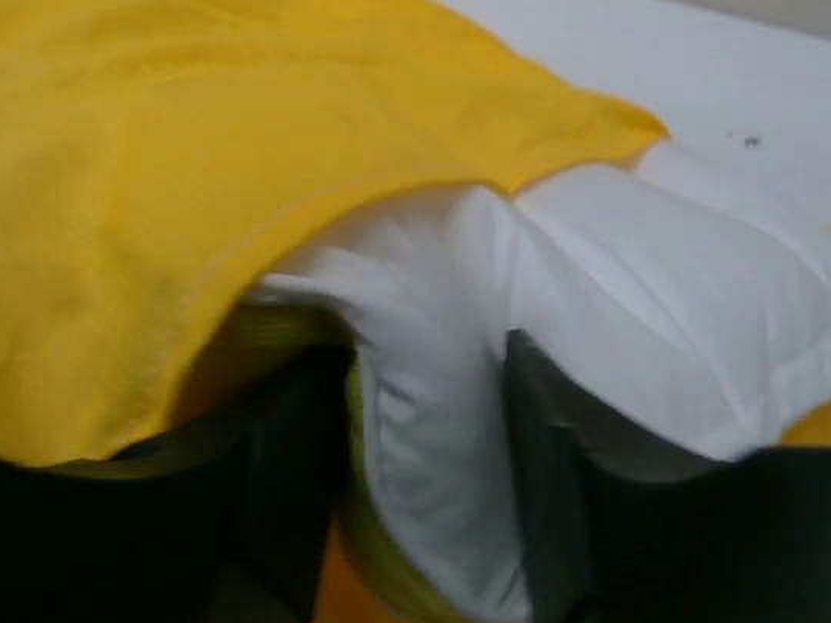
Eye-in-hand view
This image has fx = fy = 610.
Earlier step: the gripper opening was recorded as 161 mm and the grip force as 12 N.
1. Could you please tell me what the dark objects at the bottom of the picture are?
They appear to be the dark fingers of the gripper.
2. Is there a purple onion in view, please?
No, there isn't.
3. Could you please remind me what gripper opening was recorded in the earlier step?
The recorded gripper opening was 161 mm.
4. Where is the point at pixel (684, 319) left-right relative to the gripper fingers, and how far?
77 mm to the right.
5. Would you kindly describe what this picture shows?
A dark gripper is closed around a bunched piece of soft white material, with yellow fabric draped over it and a pale surface behind.
